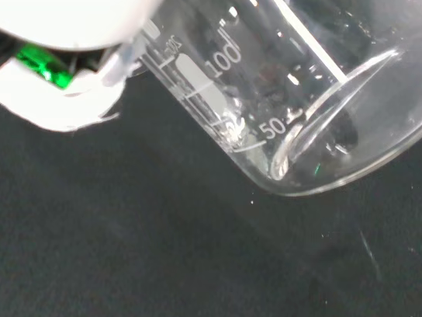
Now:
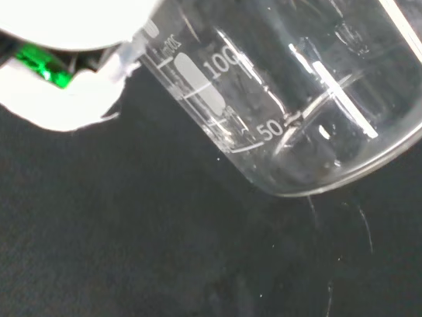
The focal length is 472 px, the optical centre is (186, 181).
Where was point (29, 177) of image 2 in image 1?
[50, 231]
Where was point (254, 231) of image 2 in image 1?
[302, 287]
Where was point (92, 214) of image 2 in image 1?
[116, 270]
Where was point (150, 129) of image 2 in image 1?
[175, 175]
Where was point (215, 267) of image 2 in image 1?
out of view
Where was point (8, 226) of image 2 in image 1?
[28, 284]
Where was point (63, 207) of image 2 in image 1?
[85, 263]
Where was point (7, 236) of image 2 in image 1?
[26, 296]
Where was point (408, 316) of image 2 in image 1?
out of view
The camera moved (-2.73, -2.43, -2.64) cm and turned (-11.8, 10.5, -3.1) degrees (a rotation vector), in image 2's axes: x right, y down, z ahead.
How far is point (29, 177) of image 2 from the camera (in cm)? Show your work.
In image 1: (50, 231)
Lens distortion: small
With the camera's turn undone = (50, 231) rotated by (11.8, -10.5, 3.1) degrees = (-51, 123)
Parallax in x = -51 - 29 = -80 px
Pixels from centre = -51 - 186 = -237 px
Depth = (focal length * move right - pixels from centre * move ahead) / parallax = (472 * (-2.73) - (-237) * (-2.64)) / (-80) = (-1288.56 - 625.68) / (-80) = -1914.24 / (-80) = 23.9 cm
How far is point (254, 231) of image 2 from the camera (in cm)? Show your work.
In image 1: (302, 287)
Lens distortion: small
With the camera's turn undone = (302, 287) rotated by (11.8, -10.5, 3.1) degrees = (208, 190)
Parallax in x = 208 - 254 = -46 px
Pixels from centre = 208 - 186 = 22 px
Depth = (focal length * move right - pixels from centre * move ahead) / parallax = (472 * (-2.73) - 22 * (-2.64)) / (-46) = (-1288.56 - (-58.08)) / (-46) = -1230.48 / (-46) = 26.7 cm
